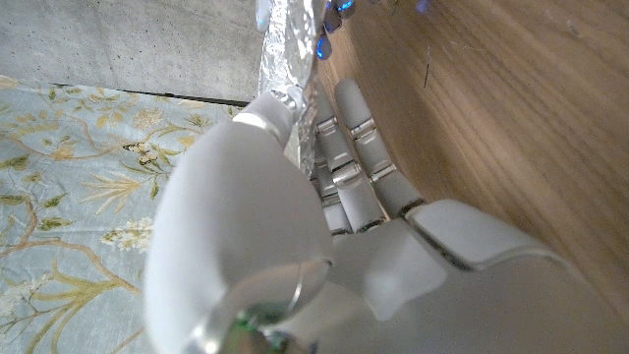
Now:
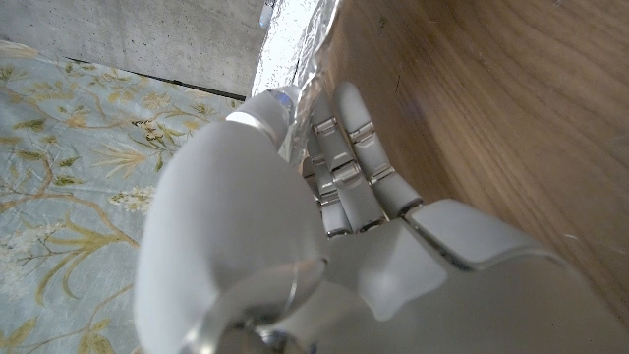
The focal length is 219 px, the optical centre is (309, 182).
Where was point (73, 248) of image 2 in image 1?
[62, 303]
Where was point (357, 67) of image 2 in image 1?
[367, 59]
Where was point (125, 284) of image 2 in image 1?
[122, 339]
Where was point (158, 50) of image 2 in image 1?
[146, 63]
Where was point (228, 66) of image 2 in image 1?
[222, 71]
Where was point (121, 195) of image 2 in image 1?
[114, 232]
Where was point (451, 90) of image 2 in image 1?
[519, 85]
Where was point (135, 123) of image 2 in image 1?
[126, 147]
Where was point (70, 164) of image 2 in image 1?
[56, 203]
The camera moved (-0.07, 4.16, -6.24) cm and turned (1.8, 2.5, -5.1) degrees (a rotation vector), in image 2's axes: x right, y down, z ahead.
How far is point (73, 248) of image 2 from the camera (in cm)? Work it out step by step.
Same point in image 1: (62, 303)
Lens distortion: small, but non-square pixels can throw off triangulation
Depth ≈ 37.4 cm
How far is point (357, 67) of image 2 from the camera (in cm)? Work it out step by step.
Same point in image 1: (367, 59)
Lens distortion: small, but non-square pixels can throw off triangulation
Depth ≈ 37.7 cm
